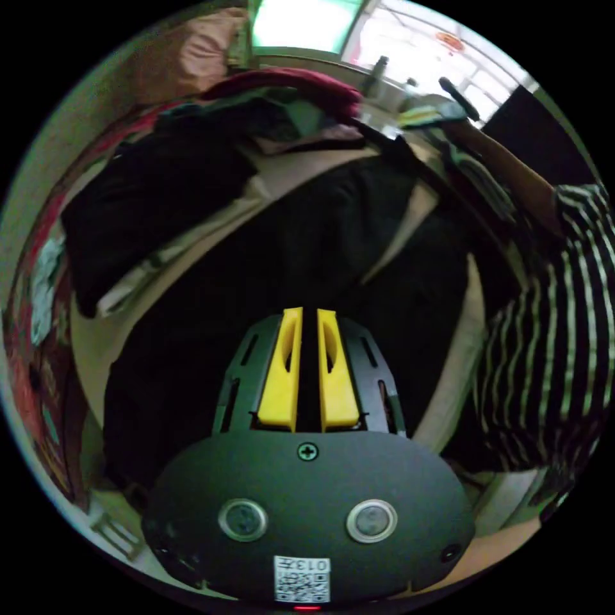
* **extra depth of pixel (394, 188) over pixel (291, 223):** 2.8 inches
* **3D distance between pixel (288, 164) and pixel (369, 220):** 10.2 inches
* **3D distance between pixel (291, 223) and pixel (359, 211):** 6.0 inches
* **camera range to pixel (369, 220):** 13.5 inches
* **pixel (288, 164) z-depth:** 14.6 inches
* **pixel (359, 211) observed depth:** 13.4 inches
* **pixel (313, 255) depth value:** 12.2 inches
